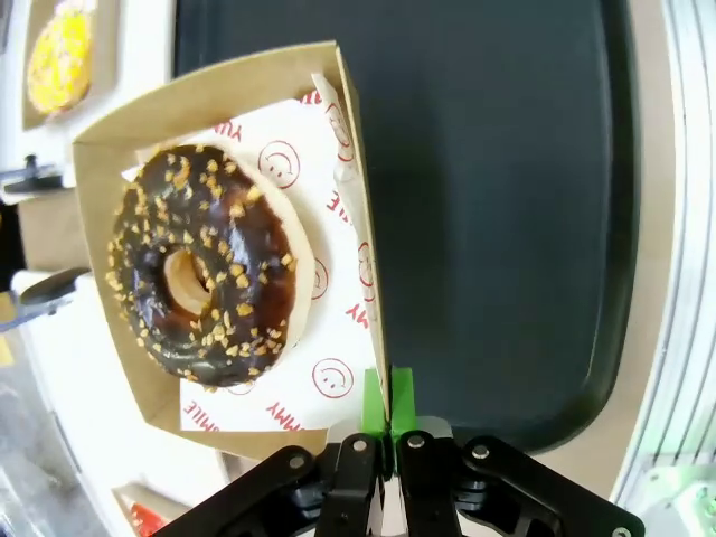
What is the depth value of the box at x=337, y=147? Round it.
Roughly 12 centimetres.
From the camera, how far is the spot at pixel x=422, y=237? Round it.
Roughly 22 centimetres.
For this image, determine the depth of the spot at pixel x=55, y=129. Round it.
Roughly 28 centimetres.
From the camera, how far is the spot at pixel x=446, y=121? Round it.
Roughly 20 centimetres.
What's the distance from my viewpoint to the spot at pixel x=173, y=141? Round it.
Roughly 14 centimetres.
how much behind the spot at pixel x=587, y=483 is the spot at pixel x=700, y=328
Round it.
Roughly 7 centimetres.
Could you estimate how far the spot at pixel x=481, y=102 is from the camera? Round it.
Roughly 19 centimetres.
